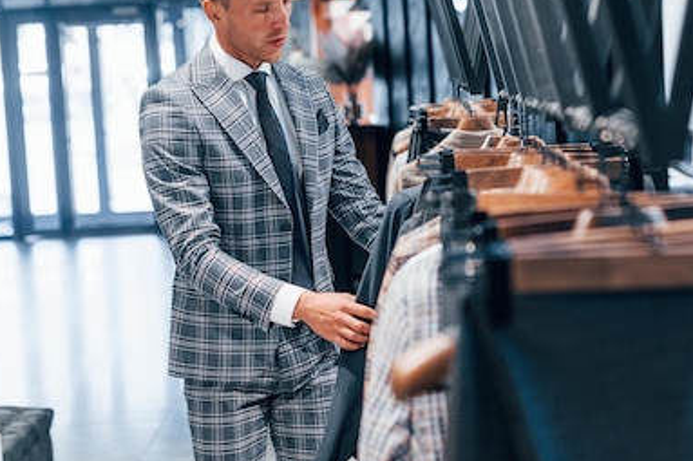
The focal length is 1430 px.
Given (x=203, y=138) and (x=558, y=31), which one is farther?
(x=203, y=138)

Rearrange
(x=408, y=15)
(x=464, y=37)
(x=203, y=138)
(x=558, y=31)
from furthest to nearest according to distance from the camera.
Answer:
(x=408, y=15) > (x=464, y=37) > (x=203, y=138) > (x=558, y=31)

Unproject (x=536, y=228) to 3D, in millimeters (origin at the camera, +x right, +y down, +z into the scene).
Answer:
(228, -2, 1709)

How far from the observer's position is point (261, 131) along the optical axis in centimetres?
297

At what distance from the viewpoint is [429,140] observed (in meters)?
3.94

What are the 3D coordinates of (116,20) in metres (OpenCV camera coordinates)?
(-2.62, -2.40, 16.49)

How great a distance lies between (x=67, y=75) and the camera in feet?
54.5

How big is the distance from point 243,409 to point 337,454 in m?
0.63

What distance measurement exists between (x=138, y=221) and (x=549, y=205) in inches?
602

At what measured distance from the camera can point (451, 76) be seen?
5.62 metres

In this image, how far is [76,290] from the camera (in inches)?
477

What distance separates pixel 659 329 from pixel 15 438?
13.6ft

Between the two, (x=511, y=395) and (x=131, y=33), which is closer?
(x=511, y=395)

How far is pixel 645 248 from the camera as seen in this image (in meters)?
1.49

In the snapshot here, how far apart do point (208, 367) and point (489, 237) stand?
145 centimetres

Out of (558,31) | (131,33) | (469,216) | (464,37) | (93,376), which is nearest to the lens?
(469,216)

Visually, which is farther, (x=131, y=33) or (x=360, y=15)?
(x=131, y=33)

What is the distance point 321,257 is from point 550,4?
2.85 ft

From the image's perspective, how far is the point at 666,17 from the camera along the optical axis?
852cm

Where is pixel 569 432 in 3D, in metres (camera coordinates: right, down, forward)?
(0.22, 0.20, 1.44)

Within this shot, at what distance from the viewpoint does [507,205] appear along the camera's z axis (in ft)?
6.34

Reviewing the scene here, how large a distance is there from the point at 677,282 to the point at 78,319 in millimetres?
9332

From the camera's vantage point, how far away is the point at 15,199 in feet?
55.2
